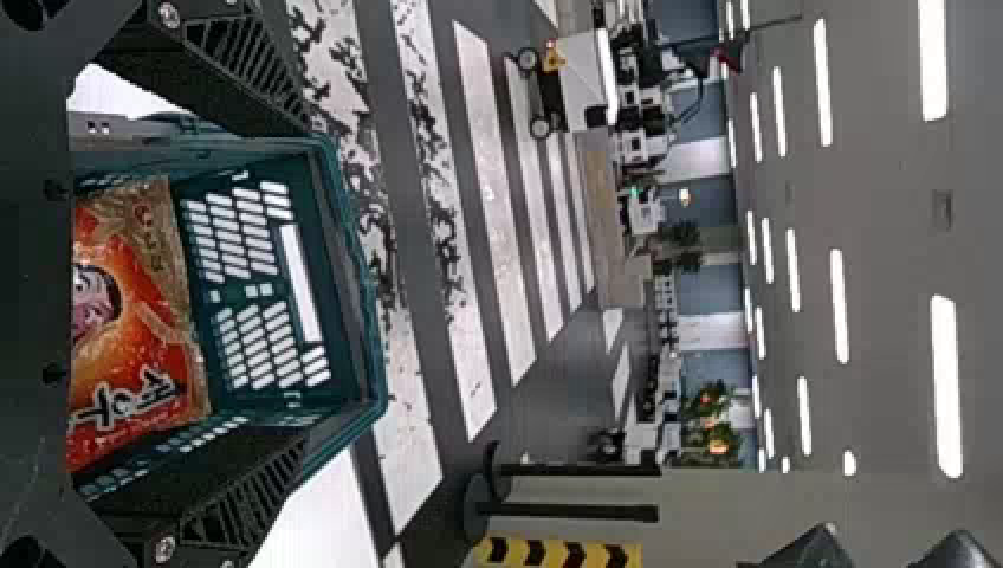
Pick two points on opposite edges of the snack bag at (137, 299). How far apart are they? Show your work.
Actual size ~ 16.0 cm
Opposite edges: (137, 183), (137, 436)
Size in pixels = 436 - 183 = 253 px
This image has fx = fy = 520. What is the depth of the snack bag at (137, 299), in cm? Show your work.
Depth = focal length * actual size / size in pixels = 520 * 16.0 / 253 = 32.9 cm
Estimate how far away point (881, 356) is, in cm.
458.4
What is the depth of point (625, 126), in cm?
857.2
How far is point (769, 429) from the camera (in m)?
11.151
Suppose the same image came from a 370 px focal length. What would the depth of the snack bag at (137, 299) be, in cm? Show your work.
Depth = focal length * actual size / size in pixels = 370 * 16.0 / 253 = 23.4 cm
